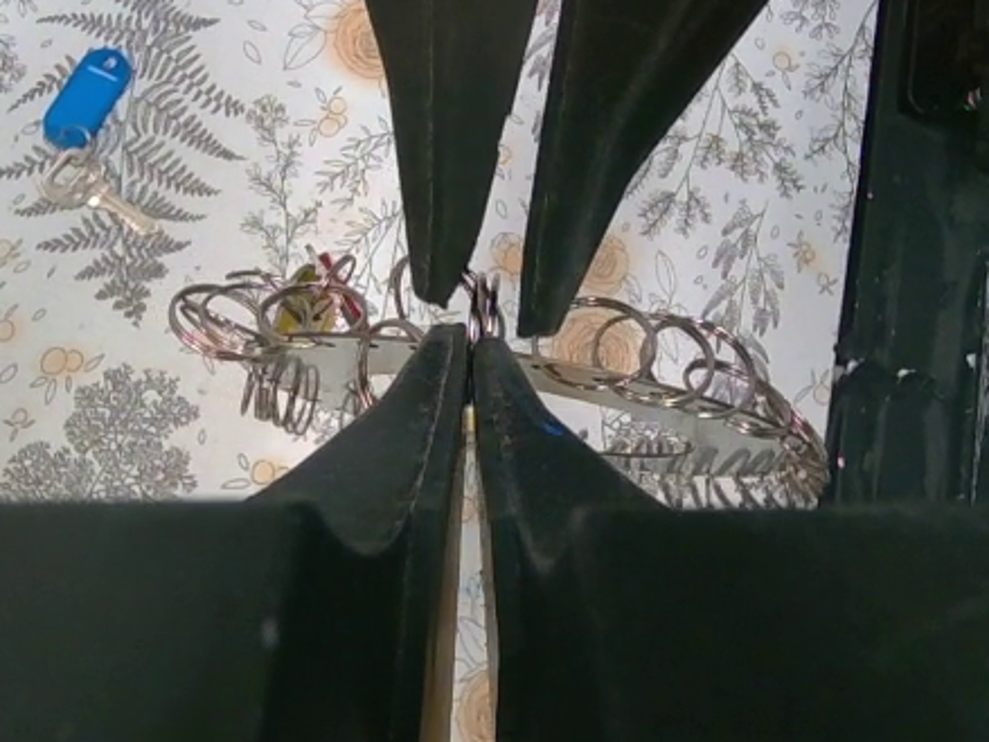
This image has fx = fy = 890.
Which lateral direction in the image, right or left, should the blue key @ 77,113 be shifted to align with the gripper? Return JSON.
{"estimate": "right"}
Which way — right or left — should the gripper move to back off from the silver key @ 77,181? Return JSON.
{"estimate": "right"}
Would 30 centimeters of travel straight ahead put the fingertips further forward than the blue key @ 77,113? Return JSON.
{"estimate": true}
